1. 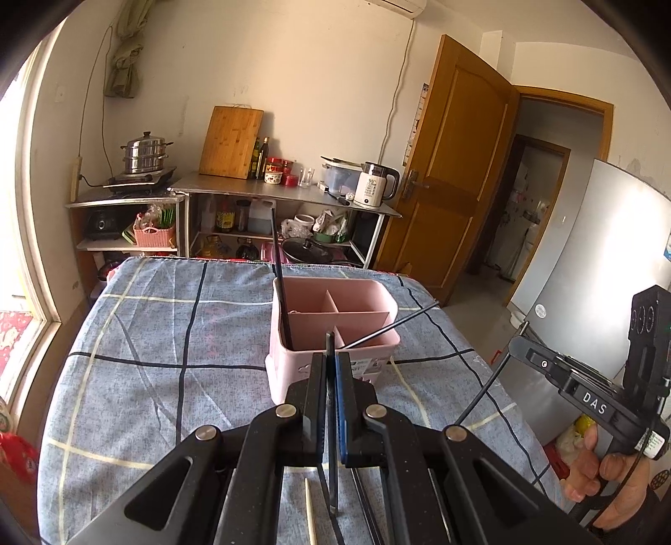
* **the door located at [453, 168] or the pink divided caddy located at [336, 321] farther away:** the door
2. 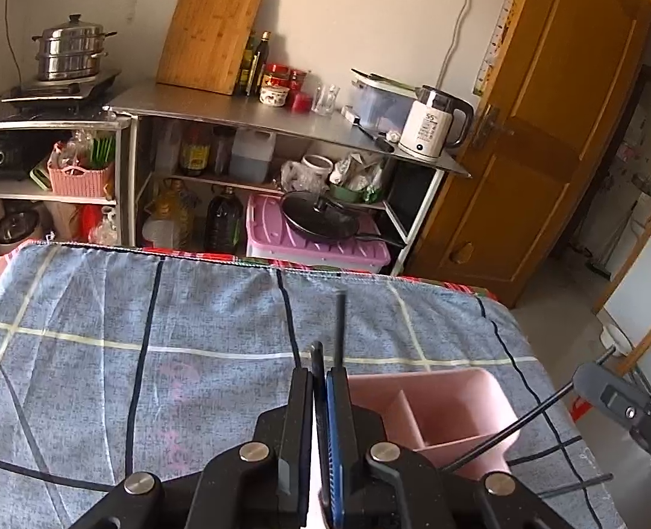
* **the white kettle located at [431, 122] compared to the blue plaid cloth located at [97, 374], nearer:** the blue plaid cloth
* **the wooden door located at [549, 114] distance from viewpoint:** 123 cm
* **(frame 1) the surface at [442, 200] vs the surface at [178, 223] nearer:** the surface at [178, 223]
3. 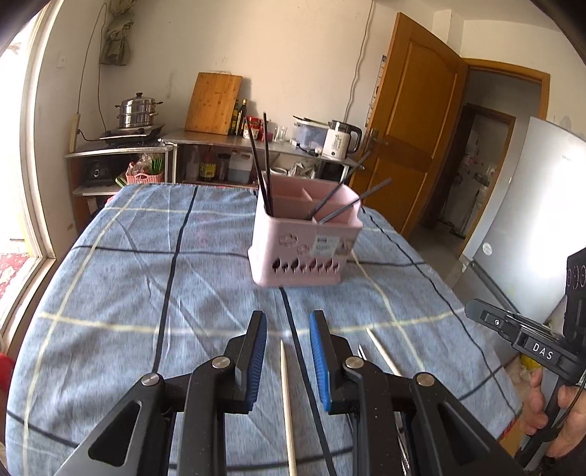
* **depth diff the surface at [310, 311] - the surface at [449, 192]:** -255 cm
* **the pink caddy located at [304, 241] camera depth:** 32 cm
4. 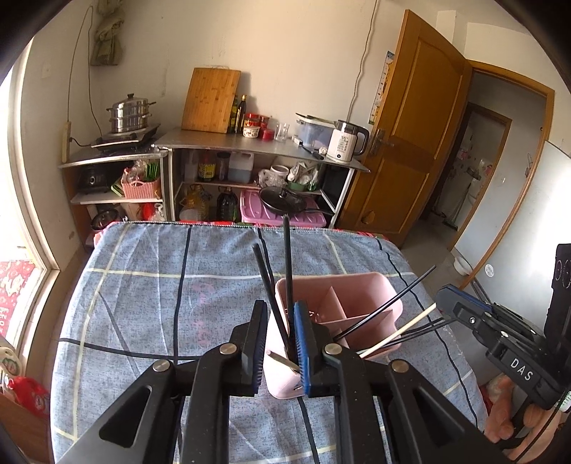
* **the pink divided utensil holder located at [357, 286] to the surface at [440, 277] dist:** 219 cm
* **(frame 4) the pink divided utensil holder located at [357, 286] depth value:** 26 cm
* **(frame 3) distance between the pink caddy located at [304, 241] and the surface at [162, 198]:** 39 cm
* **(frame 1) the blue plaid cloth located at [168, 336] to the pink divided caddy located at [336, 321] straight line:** 27 cm
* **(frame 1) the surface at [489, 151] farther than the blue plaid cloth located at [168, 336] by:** 98 cm
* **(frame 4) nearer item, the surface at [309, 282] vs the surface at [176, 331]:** the surface at [309, 282]
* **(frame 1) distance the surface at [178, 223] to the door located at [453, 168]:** 160 cm
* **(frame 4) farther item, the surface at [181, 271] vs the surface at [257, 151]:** the surface at [257, 151]
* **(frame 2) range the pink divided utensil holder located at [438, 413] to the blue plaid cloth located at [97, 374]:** 31 cm
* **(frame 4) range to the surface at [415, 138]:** 117 cm
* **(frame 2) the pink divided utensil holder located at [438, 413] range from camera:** 27 cm
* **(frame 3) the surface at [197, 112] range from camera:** 134 cm
